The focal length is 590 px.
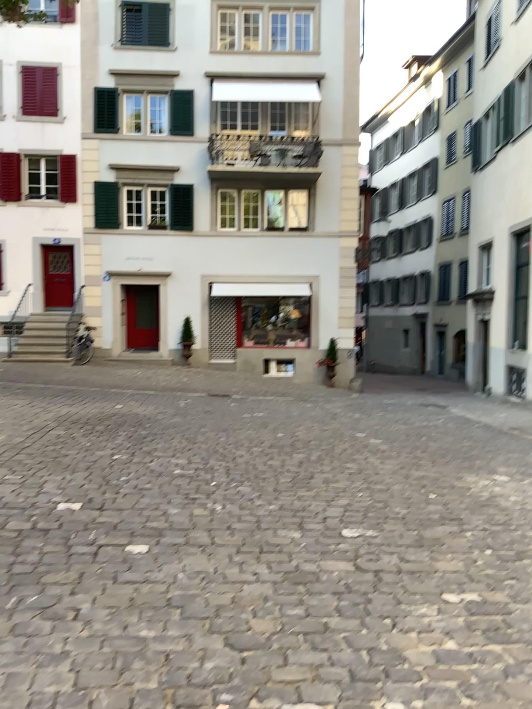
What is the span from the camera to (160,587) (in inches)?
113

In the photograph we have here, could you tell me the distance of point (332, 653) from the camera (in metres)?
2.40

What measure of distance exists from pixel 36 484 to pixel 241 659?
2.66 metres

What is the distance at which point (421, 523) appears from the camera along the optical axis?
158 inches

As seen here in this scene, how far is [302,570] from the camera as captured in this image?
3.20 meters

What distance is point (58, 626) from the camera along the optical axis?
2.45 meters

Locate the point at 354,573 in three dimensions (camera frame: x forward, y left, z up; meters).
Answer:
(3.20, -0.49, -1.23)

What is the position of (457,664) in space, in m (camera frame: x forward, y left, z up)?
(2.35, -0.77, -1.27)

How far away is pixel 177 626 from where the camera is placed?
252 centimetres

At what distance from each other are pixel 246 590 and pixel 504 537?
185 centimetres

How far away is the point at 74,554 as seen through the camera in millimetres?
3229

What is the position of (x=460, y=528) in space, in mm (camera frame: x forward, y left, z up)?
(3936, -1301, -1216)

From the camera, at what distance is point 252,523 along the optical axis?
3938 millimetres

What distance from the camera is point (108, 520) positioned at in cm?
380
